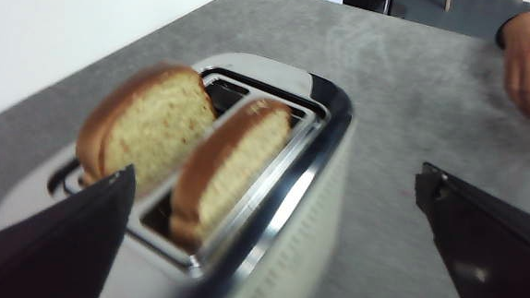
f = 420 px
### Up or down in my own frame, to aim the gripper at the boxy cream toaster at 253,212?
Down

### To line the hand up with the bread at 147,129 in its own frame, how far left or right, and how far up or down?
Left 88 mm, then down 50 mm

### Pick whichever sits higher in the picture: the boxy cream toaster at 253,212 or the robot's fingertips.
The robot's fingertips

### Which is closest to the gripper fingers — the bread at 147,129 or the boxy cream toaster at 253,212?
The boxy cream toaster

